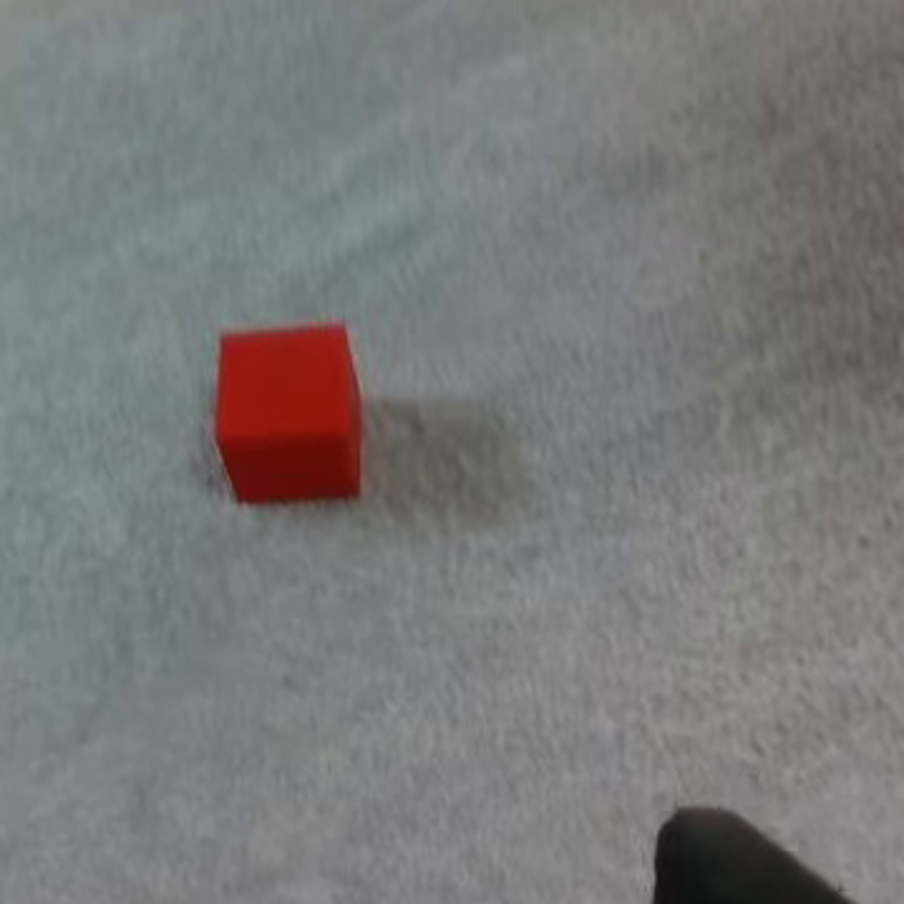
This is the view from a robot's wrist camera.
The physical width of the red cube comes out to 4.1 cm.
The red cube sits 45.1 cm from the camera.
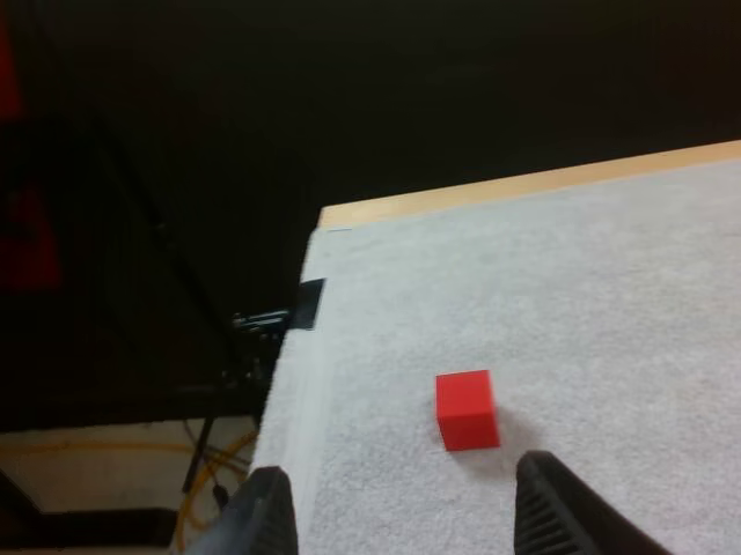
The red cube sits 47.0 cm from the camera.
